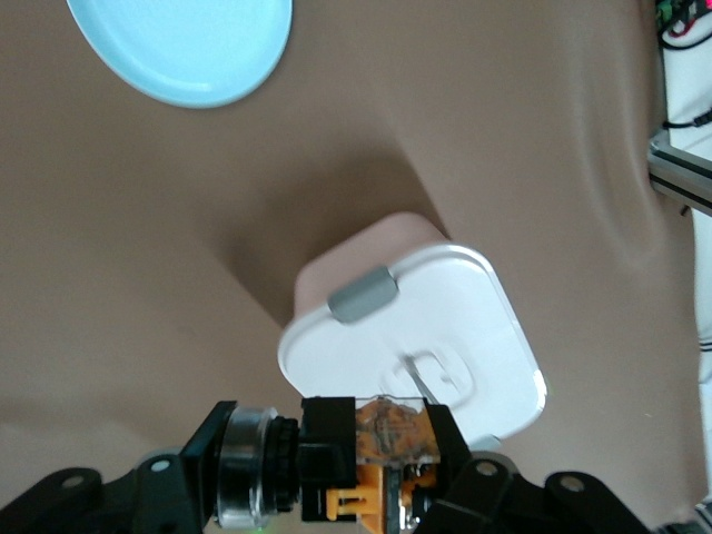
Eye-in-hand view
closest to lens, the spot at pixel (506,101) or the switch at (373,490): The switch at (373,490).
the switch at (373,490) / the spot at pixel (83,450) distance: 72.1 centimetres.
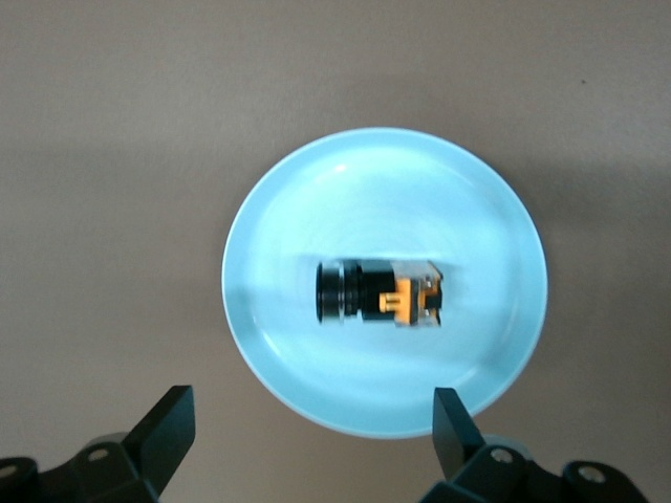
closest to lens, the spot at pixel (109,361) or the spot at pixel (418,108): The spot at pixel (418,108).
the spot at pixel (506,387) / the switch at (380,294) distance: 9.8 centimetres.
